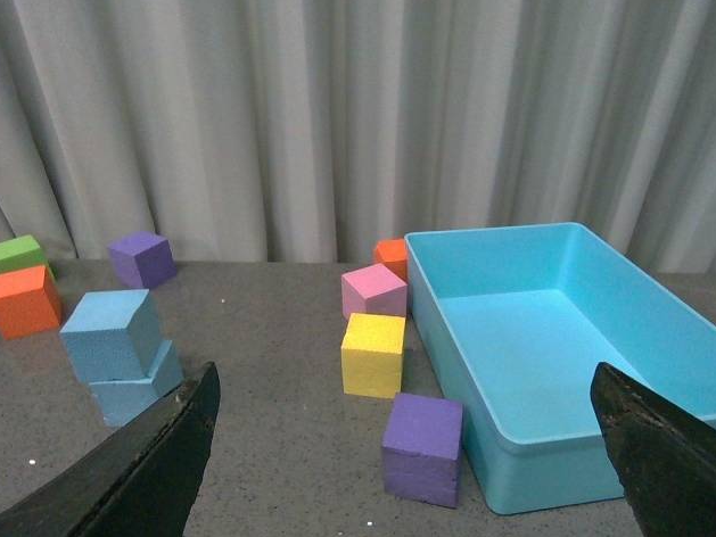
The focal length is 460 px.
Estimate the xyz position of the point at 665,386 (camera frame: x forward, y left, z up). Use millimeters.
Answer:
(451, -310, -119)

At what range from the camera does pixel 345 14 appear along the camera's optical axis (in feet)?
1.902

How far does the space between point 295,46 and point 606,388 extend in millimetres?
572

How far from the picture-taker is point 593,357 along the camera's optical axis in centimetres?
50.9

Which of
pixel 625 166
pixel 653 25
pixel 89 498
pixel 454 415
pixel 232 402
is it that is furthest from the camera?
pixel 625 166

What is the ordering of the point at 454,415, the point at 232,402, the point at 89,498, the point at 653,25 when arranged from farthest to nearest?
the point at 653,25 > the point at 232,402 > the point at 454,415 > the point at 89,498

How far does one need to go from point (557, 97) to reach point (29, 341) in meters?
0.751

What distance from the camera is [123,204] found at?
674 millimetres

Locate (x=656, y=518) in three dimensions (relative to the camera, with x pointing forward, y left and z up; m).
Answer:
(0.080, -0.054, -0.045)

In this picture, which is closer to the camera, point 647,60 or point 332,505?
point 332,505

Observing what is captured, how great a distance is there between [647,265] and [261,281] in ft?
2.002

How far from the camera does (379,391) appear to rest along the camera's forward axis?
18.11 inches

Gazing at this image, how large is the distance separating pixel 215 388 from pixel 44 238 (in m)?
0.766

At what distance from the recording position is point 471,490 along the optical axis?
372 millimetres

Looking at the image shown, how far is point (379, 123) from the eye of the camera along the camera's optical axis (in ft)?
2.080

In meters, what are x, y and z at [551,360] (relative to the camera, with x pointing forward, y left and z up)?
(0.508, -0.219, -0.104)

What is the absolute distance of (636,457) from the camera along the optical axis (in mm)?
84

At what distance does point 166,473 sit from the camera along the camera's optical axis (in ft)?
0.253

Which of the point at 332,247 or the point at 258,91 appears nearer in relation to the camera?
the point at 258,91

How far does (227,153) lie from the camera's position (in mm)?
630

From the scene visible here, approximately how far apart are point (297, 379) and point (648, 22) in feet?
2.000

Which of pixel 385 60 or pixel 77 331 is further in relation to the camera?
pixel 385 60

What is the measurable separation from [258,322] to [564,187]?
461mm
